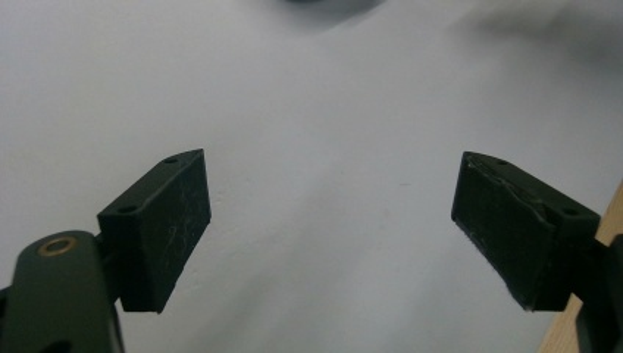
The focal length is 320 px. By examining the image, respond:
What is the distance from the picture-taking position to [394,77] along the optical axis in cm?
24.3

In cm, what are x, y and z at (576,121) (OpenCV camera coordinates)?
(20.4, -4.2, 24.1)

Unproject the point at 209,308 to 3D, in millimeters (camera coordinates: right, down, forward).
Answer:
(-45, 59, 140)

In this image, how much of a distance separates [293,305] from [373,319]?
0.04 meters

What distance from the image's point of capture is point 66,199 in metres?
0.16

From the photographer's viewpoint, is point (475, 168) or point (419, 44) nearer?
point (475, 168)

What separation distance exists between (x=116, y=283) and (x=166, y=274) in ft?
0.04

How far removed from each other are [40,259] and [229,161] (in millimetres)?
123

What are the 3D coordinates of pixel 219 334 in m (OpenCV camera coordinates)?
(-0.039, 0.068, 0.135)

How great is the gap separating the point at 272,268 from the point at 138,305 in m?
0.08

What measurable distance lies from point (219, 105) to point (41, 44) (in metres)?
0.13

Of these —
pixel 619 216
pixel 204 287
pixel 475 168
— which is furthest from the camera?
pixel 619 216

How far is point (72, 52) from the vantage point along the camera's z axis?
216mm

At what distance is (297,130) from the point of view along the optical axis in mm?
203

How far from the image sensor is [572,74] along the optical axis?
27.3 cm

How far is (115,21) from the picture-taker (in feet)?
0.79

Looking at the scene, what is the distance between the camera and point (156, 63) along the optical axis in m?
0.22

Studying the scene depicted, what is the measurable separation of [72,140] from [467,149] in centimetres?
24.2

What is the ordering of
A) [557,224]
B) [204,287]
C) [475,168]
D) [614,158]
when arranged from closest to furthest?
[557,224]
[475,168]
[204,287]
[614,158]

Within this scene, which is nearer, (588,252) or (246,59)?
(588,252)

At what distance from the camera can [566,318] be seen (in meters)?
0.16

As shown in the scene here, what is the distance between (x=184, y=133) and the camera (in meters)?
0.19

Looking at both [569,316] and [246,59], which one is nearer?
[569,316]
